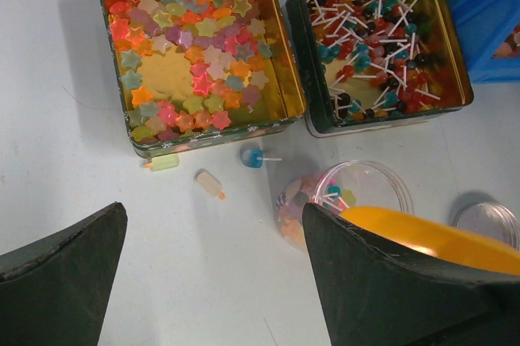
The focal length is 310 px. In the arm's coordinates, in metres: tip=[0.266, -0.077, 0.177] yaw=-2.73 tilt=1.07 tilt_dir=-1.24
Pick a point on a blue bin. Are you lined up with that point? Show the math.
Blue bin: pixel (487, 18)
Spot straight below the gripper: (187, 220)
Offset right in the image ≈ 0.296 m
Offset up in the image ≈ 0.203 m
Image right, in the arm's axes = (cos(yaw), sin(yaw)) = (cos(-2.73), sin(-2.73)) = (-0.916, -0.400)
Image up, in the arm's axes = (-sin(yaw), cos(yaw)) = (0.400, -0.916)
Move = offset right · image right + offset up · image up = 0.296 · (-0.916, -0.400) + 0.203 · (0.400, -0.916) = (-0.190, -0.304) m
Target = tip + move = (0.266, -0.077) + (-0.190, -0.304) = (0.076, -0.381) m
Distance to move = √((-0.190)² + (-0.304)²) = 0.358 m
Lined up (within 0.02 m)? 0.358 ≥ 0.02, so no
